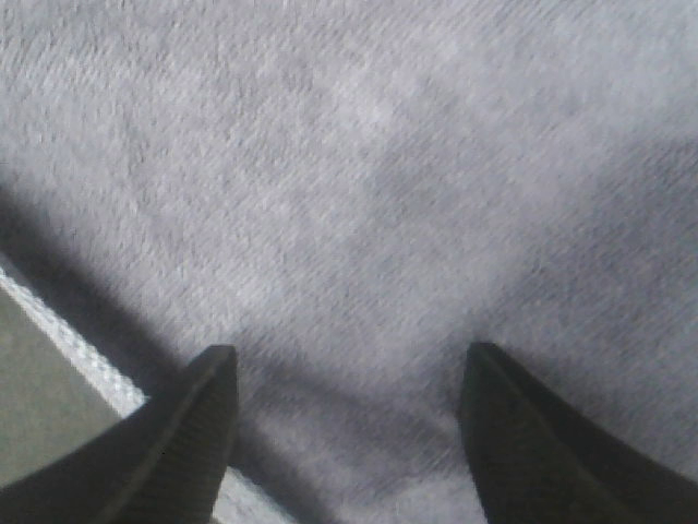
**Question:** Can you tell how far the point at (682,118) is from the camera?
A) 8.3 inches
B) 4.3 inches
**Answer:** B) 4.3 inches

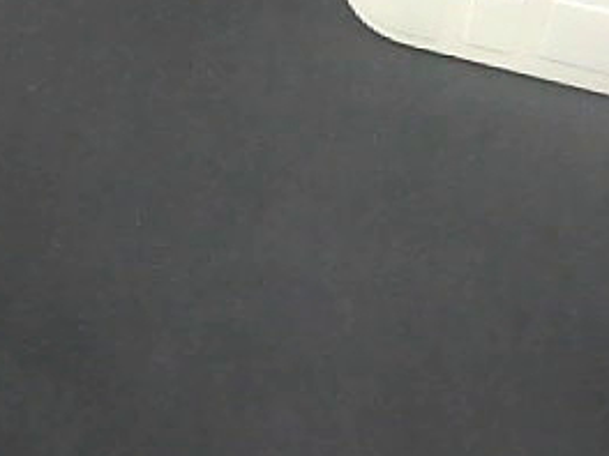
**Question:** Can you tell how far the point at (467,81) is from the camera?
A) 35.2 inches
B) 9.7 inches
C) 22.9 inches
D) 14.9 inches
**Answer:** D) 14.9 inches

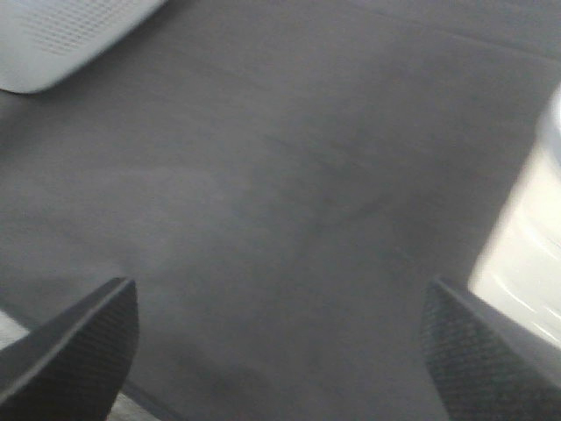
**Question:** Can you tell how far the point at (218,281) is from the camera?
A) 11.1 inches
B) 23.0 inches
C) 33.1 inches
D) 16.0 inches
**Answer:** D) 16.0 inches

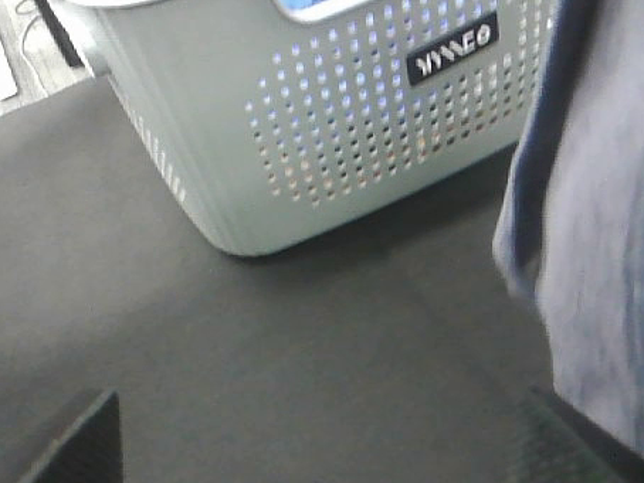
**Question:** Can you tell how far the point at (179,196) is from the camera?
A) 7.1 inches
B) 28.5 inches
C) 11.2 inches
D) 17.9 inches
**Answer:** D) 17.9 inches

